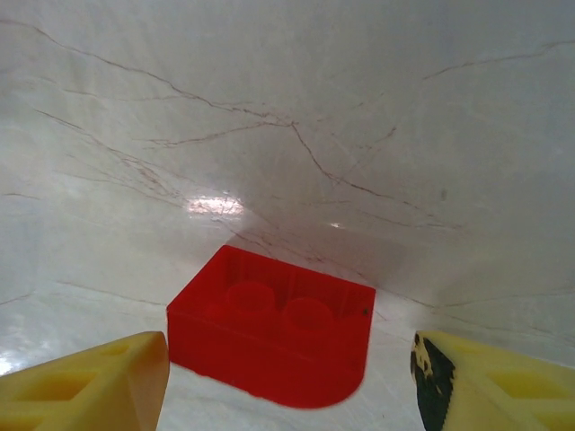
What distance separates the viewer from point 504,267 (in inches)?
3.37

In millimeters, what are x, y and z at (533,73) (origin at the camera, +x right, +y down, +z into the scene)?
(49, -28, 68)

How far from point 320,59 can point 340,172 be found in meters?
0.027

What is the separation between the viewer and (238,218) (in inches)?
4.09

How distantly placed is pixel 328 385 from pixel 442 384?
0.98 inches

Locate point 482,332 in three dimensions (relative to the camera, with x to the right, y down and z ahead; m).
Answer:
(0.054, 0.031, 0.095)

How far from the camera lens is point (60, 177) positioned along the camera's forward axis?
0.120 metres

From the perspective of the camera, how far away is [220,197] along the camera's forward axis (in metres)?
0.103

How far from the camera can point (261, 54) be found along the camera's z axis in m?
0.082

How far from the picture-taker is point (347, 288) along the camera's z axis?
3.88 inches

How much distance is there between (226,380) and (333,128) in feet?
0.219

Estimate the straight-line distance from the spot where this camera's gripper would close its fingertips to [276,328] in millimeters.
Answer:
13

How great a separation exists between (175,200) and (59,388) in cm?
5.6

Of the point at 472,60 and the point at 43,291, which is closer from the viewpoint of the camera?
the point at 472,60

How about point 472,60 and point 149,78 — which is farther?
point 149,78

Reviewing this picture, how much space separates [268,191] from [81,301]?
10.3 centimetres

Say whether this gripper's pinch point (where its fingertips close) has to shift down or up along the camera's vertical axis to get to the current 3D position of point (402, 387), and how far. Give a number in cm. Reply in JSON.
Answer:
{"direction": "down", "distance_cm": 1.9}

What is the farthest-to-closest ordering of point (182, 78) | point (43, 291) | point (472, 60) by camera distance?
1. point (43, 291)
2. point (182, 78)
3. point (472, 60)

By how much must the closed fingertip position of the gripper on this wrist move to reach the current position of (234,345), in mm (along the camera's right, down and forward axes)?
(-13, -5, -11)

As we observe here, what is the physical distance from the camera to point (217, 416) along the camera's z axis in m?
0.149

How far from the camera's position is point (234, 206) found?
10.3 centimetres

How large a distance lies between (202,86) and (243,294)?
55 millimetres

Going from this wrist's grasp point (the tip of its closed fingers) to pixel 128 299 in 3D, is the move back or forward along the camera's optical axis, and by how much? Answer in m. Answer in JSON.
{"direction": "forward", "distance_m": 0.043}

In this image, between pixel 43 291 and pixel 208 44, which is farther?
pixel 43 291

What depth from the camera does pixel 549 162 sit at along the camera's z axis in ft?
0.242

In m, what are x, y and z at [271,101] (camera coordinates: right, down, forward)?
(-0.003, -0.028, 0.086)

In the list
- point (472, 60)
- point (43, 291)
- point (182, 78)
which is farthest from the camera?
point (43, 291)
